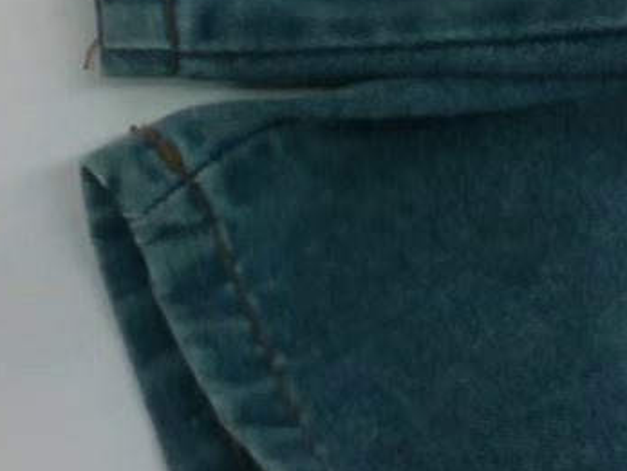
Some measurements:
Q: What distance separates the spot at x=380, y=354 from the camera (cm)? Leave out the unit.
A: 23.5
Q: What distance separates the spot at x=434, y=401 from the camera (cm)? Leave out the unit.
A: 23.2
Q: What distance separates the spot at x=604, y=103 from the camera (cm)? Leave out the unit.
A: 23.8
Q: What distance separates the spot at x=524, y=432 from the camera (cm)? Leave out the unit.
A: 22.8
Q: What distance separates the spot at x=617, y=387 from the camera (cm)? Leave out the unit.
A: 22.9
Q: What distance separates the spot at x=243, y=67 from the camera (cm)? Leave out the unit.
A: 24.3
